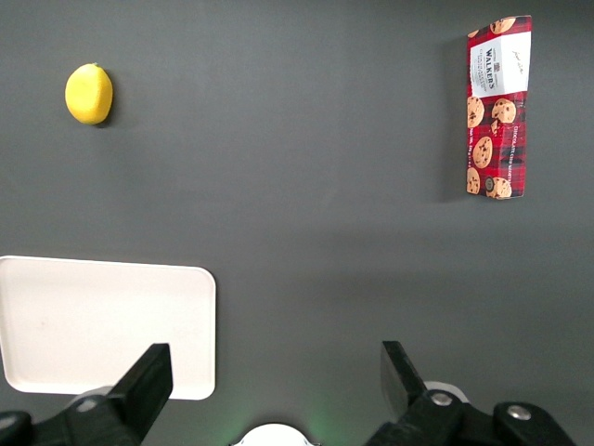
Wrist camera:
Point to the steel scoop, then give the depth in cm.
can't see any steel scoop
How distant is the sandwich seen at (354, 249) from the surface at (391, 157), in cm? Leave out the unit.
no sandwich in view
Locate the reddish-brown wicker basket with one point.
can't see any reddish-brown wicker basket
